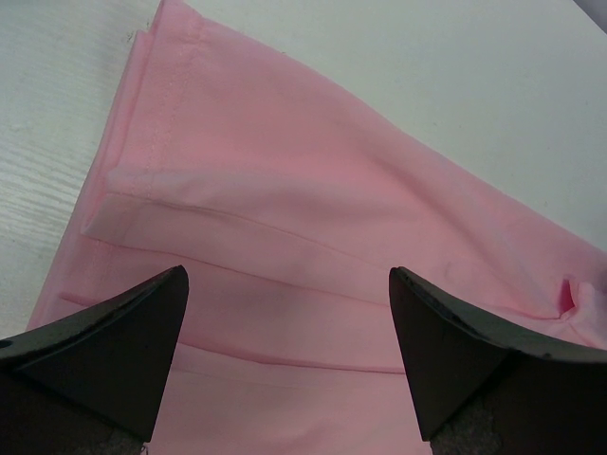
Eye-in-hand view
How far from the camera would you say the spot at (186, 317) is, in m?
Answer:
0.190
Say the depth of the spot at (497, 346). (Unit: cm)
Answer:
7.1
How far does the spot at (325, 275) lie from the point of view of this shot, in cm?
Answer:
22.8
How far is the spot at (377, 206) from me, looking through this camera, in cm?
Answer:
24.9
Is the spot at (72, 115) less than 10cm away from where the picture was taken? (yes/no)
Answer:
no
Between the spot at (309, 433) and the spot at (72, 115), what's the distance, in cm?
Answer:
21.2
